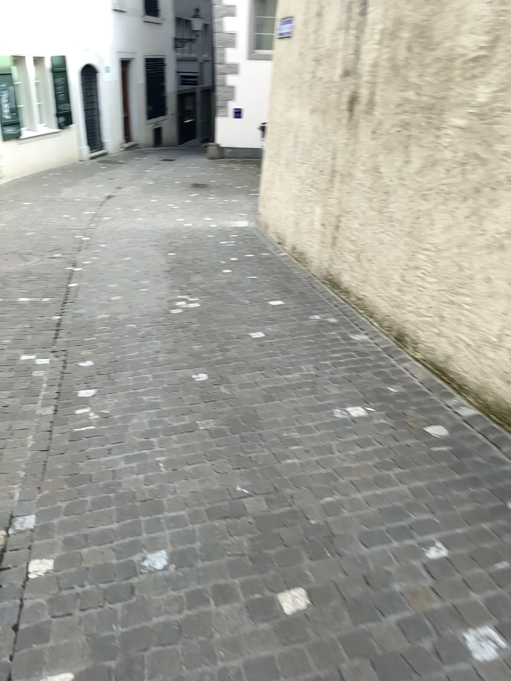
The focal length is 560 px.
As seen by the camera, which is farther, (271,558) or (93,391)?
(93,391)

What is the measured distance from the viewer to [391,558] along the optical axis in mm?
2037

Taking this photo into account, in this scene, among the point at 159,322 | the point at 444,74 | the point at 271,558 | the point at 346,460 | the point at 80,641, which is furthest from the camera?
the point at 159,322

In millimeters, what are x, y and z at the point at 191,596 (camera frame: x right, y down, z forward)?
(-211, 884, 1898)

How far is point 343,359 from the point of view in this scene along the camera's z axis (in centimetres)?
388

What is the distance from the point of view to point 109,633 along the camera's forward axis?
176 centimetres

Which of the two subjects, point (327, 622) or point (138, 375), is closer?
point (327, 622)

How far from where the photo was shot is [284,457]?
107 inches

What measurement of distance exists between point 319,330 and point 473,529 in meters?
2.41

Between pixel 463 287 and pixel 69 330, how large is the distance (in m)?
3.00

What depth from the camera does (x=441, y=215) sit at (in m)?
3.44

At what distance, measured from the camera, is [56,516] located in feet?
7.62

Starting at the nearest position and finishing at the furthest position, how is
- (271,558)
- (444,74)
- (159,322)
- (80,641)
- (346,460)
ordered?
(80,641)
(271,558)
(346,460)
(444,74)
(159,322)

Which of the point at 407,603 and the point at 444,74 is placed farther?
the point at 444,74

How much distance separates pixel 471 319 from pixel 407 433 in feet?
2.50

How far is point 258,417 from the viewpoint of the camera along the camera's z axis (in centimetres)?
311

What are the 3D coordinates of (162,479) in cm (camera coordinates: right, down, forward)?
(-42, 66, 256)

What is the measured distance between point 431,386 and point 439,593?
5.73ft

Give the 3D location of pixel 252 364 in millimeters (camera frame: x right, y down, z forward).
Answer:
(-11, 213, 3826)

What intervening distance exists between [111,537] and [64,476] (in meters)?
0.55

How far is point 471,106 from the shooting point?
10.2 ft

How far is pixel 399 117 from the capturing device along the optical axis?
4.01 m

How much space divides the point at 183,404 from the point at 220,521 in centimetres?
112
